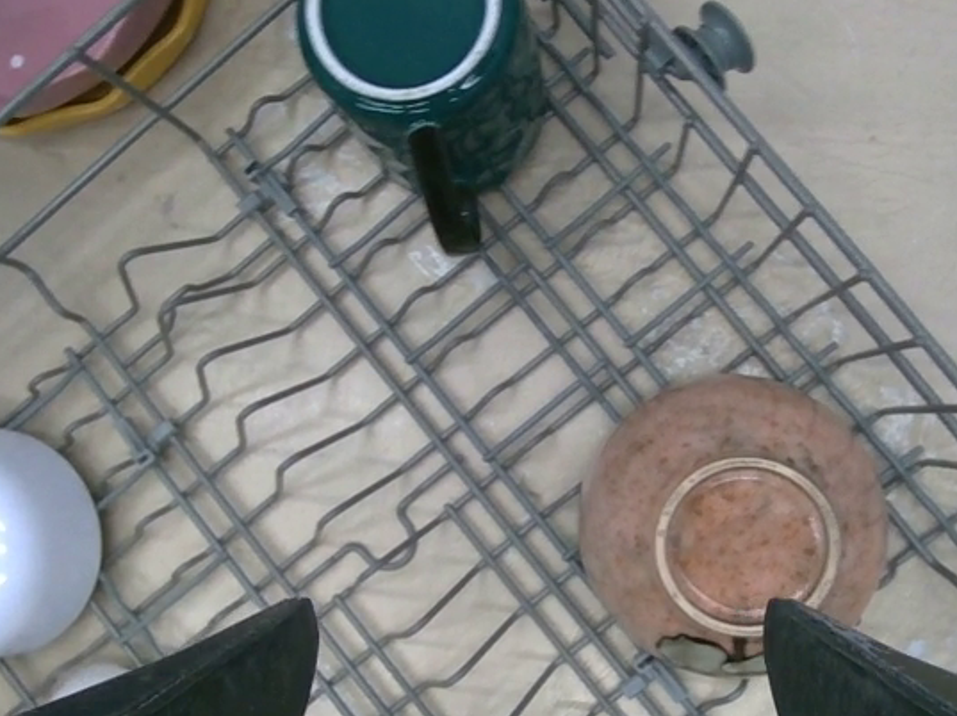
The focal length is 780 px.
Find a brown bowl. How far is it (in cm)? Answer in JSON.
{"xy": [733, 512], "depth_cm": 28.2}
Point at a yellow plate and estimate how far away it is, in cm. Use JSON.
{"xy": [177, 31], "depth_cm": 35.6}
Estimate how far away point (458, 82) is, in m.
0.27
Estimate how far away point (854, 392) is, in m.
0.35
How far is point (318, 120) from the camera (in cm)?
36.6
